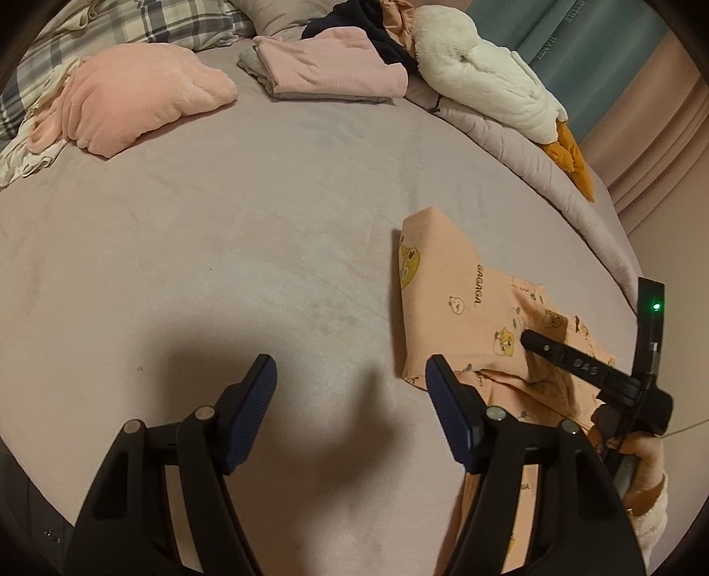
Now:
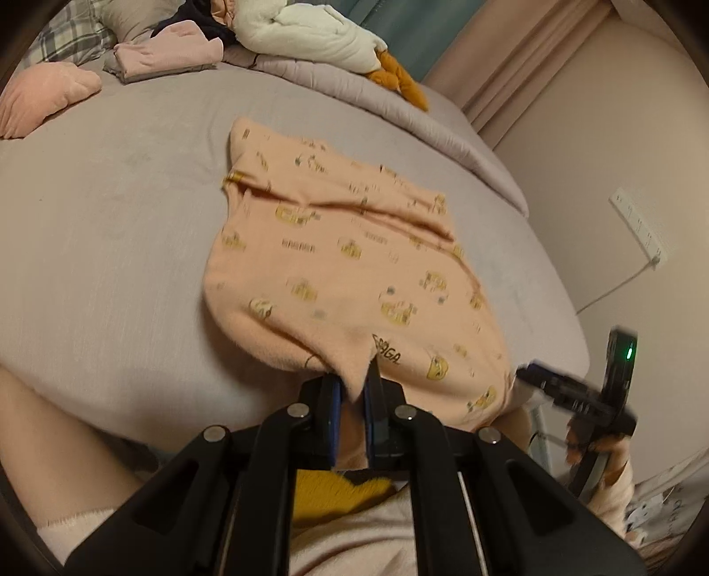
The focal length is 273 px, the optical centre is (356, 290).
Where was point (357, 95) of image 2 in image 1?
[545, 184]
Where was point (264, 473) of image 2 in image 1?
on the gripper
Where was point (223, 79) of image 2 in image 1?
[409, 128]
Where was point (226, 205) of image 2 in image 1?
hidden
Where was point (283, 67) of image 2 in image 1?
[471, 123]
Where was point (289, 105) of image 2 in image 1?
[494, 200]
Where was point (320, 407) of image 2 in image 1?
on the gripper
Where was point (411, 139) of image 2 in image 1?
[583, 247]
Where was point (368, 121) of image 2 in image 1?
[555, 224]
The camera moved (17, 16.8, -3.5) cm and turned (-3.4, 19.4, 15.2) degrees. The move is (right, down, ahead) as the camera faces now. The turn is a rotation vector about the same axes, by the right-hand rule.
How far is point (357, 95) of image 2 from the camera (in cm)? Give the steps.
Match in image 1: (545, 184)
Lens distortion: too large to triangulate
Estimated depth ≈ 59.9 cm
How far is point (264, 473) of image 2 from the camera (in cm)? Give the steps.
Match in image 1: it moves with the camera, so can't triangulate
Estimated depth ≈ 5.0 cm
